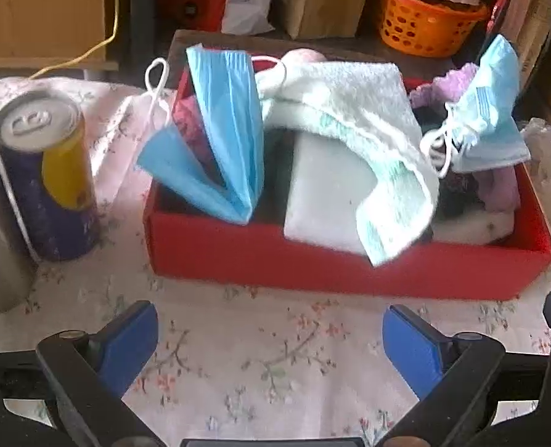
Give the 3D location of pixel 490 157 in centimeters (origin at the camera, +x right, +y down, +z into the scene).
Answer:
(14.1, -4.3, 27.8)

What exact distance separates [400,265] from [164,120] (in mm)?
246

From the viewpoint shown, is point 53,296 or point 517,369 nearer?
point 517,369

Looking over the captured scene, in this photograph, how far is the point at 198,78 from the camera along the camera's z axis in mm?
247

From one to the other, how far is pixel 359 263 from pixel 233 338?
9.5 centimetres

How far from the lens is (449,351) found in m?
0.100

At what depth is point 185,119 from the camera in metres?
0.287

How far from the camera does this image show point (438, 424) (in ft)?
0.218

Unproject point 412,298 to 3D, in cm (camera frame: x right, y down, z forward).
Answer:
(10.2, 5.7, 33.1)

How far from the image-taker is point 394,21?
2.458 feet

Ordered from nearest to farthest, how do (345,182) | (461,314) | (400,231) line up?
(400,231) < (345,182) < (461,314)

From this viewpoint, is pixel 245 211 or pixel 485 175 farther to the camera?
pixel 485 175

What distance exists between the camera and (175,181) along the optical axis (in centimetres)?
25.1

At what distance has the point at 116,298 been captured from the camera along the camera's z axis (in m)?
0.295

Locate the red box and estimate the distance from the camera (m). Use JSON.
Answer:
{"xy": [336, 265], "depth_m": 0.294}

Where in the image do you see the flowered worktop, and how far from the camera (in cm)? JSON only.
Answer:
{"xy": [275, 364], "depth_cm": 28.9}

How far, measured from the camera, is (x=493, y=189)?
0.325m

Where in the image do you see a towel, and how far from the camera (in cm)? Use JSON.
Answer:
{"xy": [361, 136], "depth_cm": 25.0}

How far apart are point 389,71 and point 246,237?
15.2 cm

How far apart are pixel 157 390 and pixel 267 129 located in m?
0.177
